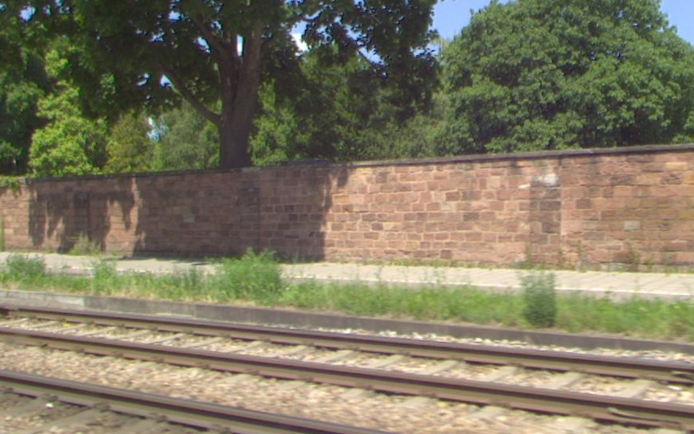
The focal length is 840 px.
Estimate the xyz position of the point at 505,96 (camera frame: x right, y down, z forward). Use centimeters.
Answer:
(1050, -769, 5455)

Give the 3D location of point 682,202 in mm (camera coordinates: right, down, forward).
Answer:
(5541, -241, 13303)

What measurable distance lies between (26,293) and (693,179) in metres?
11.0

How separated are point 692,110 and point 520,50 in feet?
40.6

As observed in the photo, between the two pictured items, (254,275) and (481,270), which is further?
(481,270)

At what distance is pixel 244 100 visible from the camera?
66.6ft

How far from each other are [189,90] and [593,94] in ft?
117

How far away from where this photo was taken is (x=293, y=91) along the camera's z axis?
20.7 meters

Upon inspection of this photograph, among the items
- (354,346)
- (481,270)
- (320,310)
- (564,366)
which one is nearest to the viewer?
(564,366)

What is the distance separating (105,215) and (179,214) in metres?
2.84

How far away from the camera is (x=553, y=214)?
1463 cm

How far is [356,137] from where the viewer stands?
2984 inches

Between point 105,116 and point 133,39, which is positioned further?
point 105,116

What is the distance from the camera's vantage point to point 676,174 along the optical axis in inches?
526

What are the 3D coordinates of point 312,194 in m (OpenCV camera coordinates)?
(-0.71, -0.47, 18.19)

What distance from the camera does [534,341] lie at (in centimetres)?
858

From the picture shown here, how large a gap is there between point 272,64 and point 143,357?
14075 millimetres

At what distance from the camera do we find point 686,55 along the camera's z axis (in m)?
54.9

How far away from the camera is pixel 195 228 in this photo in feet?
67.0

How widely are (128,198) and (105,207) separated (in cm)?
98

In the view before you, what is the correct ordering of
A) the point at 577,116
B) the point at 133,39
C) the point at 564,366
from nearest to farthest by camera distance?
the point at 564,366 < the point at 133,39 < the point at 577,116

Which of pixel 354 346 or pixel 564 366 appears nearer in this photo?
pixel 564 366

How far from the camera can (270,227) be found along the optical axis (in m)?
18.9
